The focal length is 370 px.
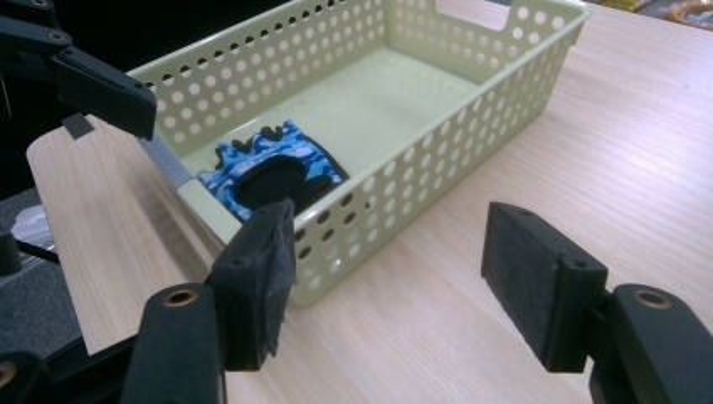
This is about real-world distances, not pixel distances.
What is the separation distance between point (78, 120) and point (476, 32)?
1.355ft

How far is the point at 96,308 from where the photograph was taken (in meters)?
0.24

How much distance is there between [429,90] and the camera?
0.35 meters

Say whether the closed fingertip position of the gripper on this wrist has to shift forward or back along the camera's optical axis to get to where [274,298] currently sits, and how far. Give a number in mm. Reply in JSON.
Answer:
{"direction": "back", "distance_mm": 33}

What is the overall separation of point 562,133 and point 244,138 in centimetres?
27.2

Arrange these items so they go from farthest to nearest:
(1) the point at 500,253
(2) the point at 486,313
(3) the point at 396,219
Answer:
(3) the point at 396,219 > (2) the point at 486,313 > (1) the point at 500,253

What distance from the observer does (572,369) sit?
74mm

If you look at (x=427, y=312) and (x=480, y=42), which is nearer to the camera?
(x=427, y=312)

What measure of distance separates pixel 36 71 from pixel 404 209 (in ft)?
0.63

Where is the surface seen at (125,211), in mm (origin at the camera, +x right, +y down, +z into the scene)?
(-186, 8, 293)

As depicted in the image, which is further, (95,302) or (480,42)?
(480,42)

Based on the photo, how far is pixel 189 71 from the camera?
11.64 inches

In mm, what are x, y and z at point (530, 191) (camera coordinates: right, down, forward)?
(126, -8, 262)

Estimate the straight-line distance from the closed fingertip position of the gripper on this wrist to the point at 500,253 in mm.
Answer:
34

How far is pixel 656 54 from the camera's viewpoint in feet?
1.16

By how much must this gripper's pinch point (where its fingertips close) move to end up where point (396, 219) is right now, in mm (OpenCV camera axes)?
(17, 5, 120)

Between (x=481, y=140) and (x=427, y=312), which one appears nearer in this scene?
(x=427, y=312)

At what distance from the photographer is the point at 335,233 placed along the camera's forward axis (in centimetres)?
19.2

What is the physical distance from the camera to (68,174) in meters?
0.33

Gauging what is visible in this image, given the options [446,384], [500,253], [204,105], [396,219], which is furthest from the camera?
[204,105]

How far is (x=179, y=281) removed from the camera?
0.803 ft

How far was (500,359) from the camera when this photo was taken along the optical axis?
0.632 ft

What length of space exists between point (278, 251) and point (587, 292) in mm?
64

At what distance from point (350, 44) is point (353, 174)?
0.556ft

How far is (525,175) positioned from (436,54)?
0.17 metres

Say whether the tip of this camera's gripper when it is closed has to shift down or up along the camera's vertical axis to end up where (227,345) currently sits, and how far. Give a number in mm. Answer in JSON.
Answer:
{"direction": "down", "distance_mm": 21}

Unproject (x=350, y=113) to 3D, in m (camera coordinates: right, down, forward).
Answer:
(-0.005, -0.082, 0.342)
